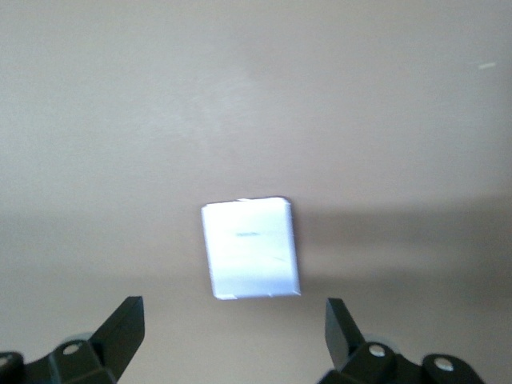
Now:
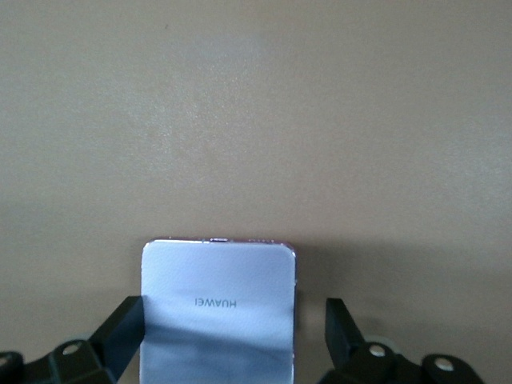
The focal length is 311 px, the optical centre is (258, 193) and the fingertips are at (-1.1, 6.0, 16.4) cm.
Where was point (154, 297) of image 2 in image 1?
[212, 235]
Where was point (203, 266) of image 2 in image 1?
[237, 214]
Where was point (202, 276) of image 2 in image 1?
[238, 220]
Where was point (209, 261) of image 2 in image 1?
[240, 211]
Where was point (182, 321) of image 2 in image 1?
[229, 247]
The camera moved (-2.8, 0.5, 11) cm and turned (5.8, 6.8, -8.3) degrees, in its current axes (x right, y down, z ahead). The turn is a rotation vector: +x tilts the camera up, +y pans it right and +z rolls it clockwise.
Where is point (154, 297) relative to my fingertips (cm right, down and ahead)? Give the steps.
Same point in image 1: (212, 235)
Lens distortion: small
With the camera's turn undone = (212, 235) rotated by (-5.8, -6.8, 8.3) degrees = (164, 259)
Disparity in y = 259 − 297 = -38 px
Pixels from centre = 259 − 193 = 66 px
Depth = (focal length × move down − pixels from centre × move ahead) ÷ disparity = (311 × 0.5 − 66 × 11) ÷ (-38) = (155.5 − 726) ÷ (-38) = -570.5 ÷ (-38) = 15.0 cm
Right of the camera = (x − centre x) × depth ÷ focal length = (154 − 258) × 15.0 ÷ 311 = -5.0 cm
Down from the camera = (y − centre y) × depth ÷ focal length = (297 − 193) × 15.0 ÷ 311 = 5.0 cm
From the fingertips = (right, down, depth) − fingertips = (-5.0, 5.0, 15.0) − (-1.1, 6.0, 16.4) = (-3.9, -1.0, -1.4) cm
Would closing now pinch that exact spot? maybe
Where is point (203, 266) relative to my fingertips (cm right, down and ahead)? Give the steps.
Same point in image 1: (237, 214)
Lens distortion: small
With the camera's turn undone = (237, 214) rotated by (-5.8, -6.8, 8.3) degrees = (194, 240)
Disparity in y = 240 − 266 = -26 px
Pixels from centre = 240 − 193 = 47 px
Depth = (focal length × move down − pixels from centre × move ahead) ÷ disparity = (311 × 0.5 − 47 × 11) ÷ (-26) = (155.5 − 517) ÷ (-26) = -361.5 ÷ (-26) = 13.9 cm
Right of the camera = (x − centre x) × depth ÷ focal length = (203 − 258) × 13.9 ÷ 311 = -2.5 cm
Down from the camera = (y − centre y) × depth ÷ focal length = (266 − 193) × 13.9 ÷ 311 = 3.3 cm
From the fingertips = (right, down, depth) − fingertips = (-2.5, 3.3, 13.9) − (-1.1, 6.0, 16.4) = (-1.4, -2.7, -2.5) cm
Would closing now pinch that exact spot? no
